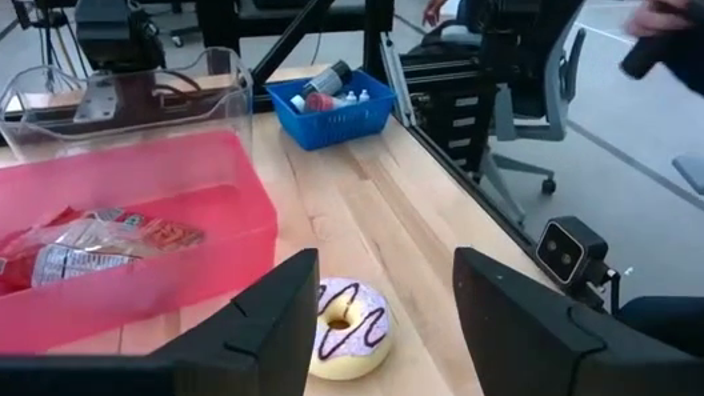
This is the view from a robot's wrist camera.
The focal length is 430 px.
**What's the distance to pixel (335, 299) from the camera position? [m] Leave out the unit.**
0.334

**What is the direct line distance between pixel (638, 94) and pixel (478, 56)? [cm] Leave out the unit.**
264.9

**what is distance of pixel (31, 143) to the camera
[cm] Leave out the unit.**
40.9

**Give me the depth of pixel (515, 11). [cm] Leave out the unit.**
70.2

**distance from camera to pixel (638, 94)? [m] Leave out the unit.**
2.844

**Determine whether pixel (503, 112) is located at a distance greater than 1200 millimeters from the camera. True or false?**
true

